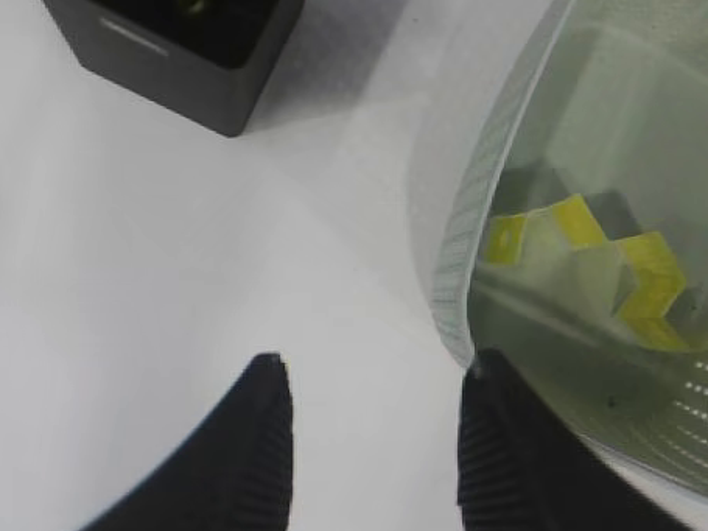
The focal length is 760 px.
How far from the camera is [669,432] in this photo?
0.331 meters

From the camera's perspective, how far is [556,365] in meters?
0.346

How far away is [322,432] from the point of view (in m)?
0.330

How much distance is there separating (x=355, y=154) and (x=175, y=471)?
0.868 feet

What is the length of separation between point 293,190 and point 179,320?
73 millimetres

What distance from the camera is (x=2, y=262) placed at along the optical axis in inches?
12.43

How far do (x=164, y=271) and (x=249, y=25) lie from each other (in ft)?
0.370

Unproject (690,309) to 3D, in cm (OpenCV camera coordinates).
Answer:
(15.7, 2.0, 35.6)

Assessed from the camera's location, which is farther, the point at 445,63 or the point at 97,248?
the point at 445,63

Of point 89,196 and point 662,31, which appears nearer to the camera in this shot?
point 89,196

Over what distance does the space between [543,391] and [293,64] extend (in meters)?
0.181

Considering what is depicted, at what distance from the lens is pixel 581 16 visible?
0.350 meters

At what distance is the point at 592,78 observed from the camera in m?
0.356

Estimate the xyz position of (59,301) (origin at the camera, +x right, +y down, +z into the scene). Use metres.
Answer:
(-0.119, 0.014, 0.318)

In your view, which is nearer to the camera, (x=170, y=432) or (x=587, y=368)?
(x=170, y=432)

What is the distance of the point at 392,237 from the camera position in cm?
33.9

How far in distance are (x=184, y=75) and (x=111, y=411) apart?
14.2 centimetres

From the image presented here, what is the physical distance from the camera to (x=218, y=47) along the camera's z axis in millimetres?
327

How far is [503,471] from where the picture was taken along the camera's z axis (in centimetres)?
9.2

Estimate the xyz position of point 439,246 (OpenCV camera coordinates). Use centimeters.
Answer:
(3.9, -0.8, 34.2)

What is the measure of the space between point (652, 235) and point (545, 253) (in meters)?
0.048
